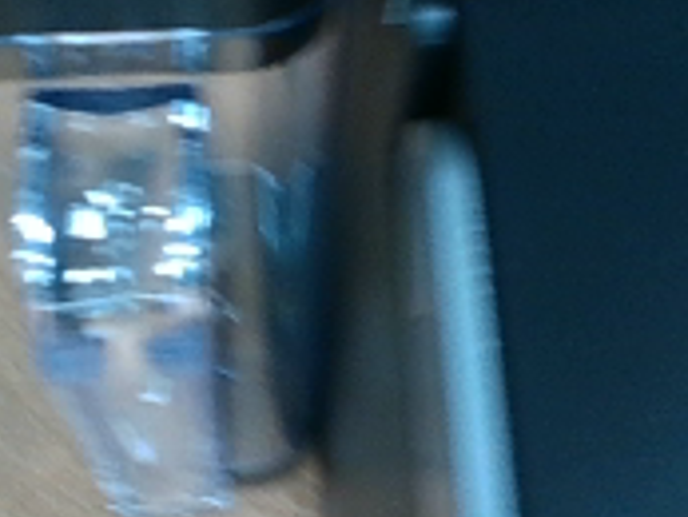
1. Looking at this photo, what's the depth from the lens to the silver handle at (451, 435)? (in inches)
Close to 5.9 in.
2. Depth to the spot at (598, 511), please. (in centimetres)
The spot at (598, 511) sits about 13.9 cm away.
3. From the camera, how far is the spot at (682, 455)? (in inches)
5.6 in.
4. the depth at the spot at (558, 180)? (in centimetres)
Close to 15.5 cm.
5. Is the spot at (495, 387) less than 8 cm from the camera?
no
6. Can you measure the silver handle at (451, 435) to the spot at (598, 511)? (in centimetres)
About 2.0 cm apart.
